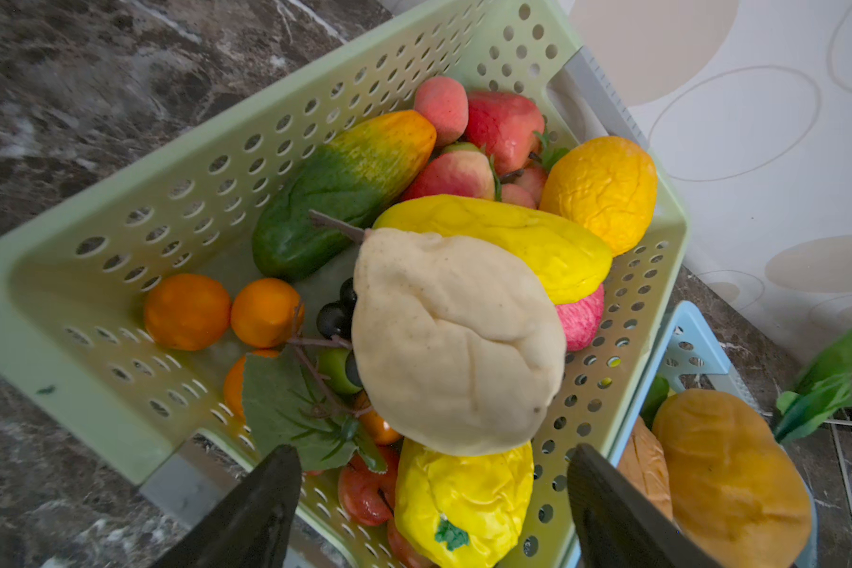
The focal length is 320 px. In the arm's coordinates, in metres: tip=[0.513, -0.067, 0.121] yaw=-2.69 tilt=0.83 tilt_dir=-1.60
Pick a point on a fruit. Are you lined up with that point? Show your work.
Fruit: at (187, 304)
Going straight down, the gripper lands at: (370, 434)
Offset right in the image ≈ -0.079 m
Offset up in the image ≈ 0.052 m
Image right, in the arm's axes = (cos(yaw), sin(yaw)) = (cos(-2.69), sin(-2.69)) = (-0.900, -0.436)
Image up, in the arm's axes = (-sin(yaw), cos(yaw)) = (0.436, -0.900)
Move = offset right × image right + offset up × image up = -0.079 × (-0.900, -0.436) + 0.052 × (0.436, -0.900) = (0.094, -0.012) m
New position = tip + move = (0.513, -0.067) + (0.094, -0.012) = (0.607, -0.079) m
Length of the move = √(0.094² + (-0.012)²) = 0.095 m
Lined up (within 0.02 m)? 0.095 ≥ 0.02, so no
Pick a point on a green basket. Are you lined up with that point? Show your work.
Green basket: at (165, 219)
Going straight down, the gripper lands at: (370, 434)
Offset right in the image ≈ -0.084 m
Offset up in the image ≈ 0.076 m
Image right, in the arm's axes = (cos(yaw), sin(yaw)) = (cos(-2.69), sin(-2.69)) = (-0.900, -0.436)
Image up, in the arm's axes = (-sin(yaw), cos(yaw)) = (0.436, -0.900)
Move = offset right × image right + offset up × image up = -0.084 × (-0.900, -0.436) + 0.076 × (0.436, -0.900) = (0.109, -0.032) m
New position = tip + move = (0.513, -0.067) + (0.109, -0.032) = (0.622, -0.099) m
Length of the move = √(0.109² + (-0.032)²) = 0.114 m
Lined up (within 0.02 m)? 0.114 ≥ 0.02, so no
